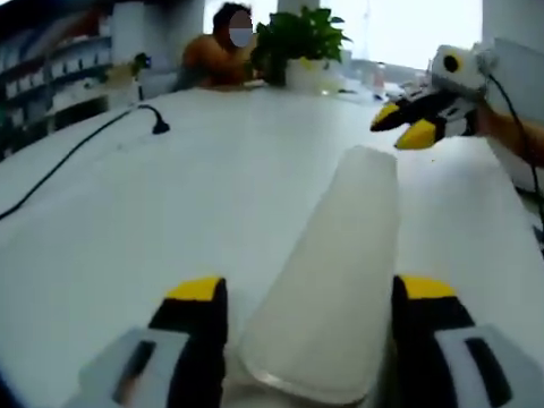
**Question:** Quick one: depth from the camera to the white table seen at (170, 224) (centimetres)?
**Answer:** The white table seen at (170, 224) is at a depth of 19.0 cm.

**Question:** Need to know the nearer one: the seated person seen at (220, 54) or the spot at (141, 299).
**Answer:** The nearer to the camera, of the seated person seen at (220, 54) and the spot at (141, 299), is the spot at (141, 299).

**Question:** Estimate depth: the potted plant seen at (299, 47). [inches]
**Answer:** The depth of the potted plant seen at (299, 47) is 29.7 in.

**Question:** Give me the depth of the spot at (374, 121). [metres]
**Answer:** From the lens, the spot at (374, 121) is about 0.239 m away.

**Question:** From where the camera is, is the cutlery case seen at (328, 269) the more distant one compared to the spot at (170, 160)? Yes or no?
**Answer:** No.

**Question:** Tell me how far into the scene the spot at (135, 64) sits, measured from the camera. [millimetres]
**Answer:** From the viewpoint of this photo, the spot at (135, 64) is 2102 mm away.

